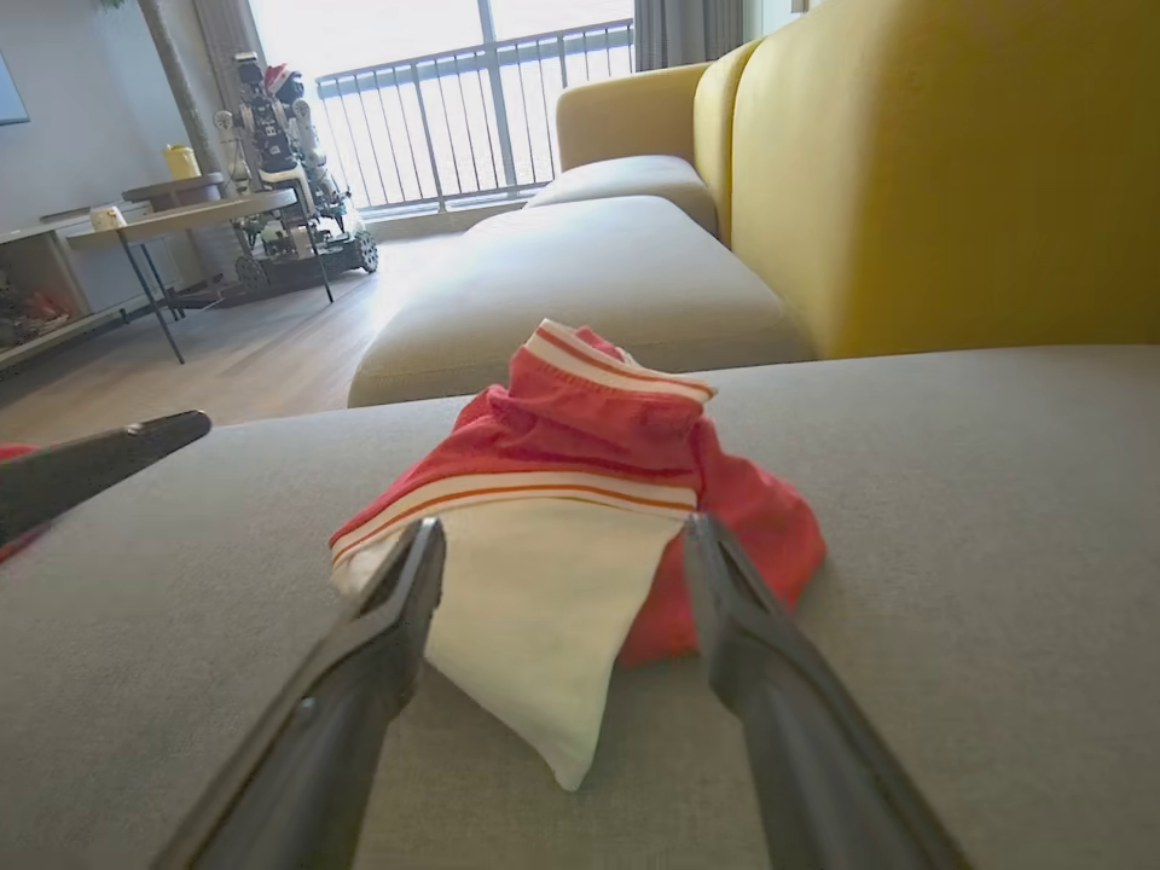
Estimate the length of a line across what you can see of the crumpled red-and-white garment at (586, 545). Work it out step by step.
Actual size ~ 14.0 cm
Edges: (452, 681), (711, 419)
Apparent size = sqrt((711 - 452)**2 + (681 - 419)**2) = 368 px
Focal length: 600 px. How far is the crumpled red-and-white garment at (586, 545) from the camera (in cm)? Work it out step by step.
Distance = focal length * actual size / apparent size = 600 * 14.0 / 368 = 22.8 cm
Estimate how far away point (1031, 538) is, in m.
0.248
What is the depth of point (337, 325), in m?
2.099
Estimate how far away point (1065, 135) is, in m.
0.436
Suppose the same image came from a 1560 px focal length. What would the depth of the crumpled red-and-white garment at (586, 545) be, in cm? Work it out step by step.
Distance = focal length * actual size / apparent size = 1560 * 14.0 / 368 = 59.3 cm
